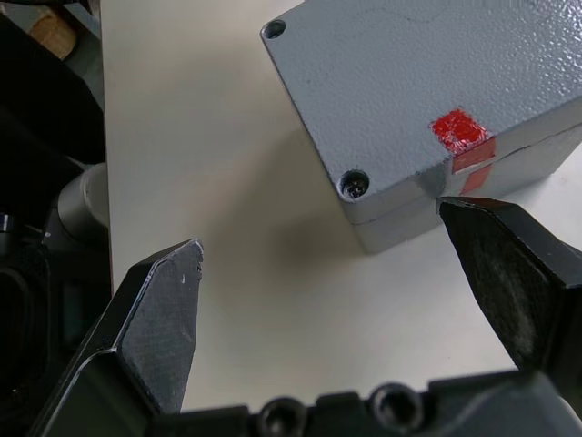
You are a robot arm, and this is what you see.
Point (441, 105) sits 0.093 m from the camera.
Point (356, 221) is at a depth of 0.106 m.
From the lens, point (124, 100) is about 0.220 m away.
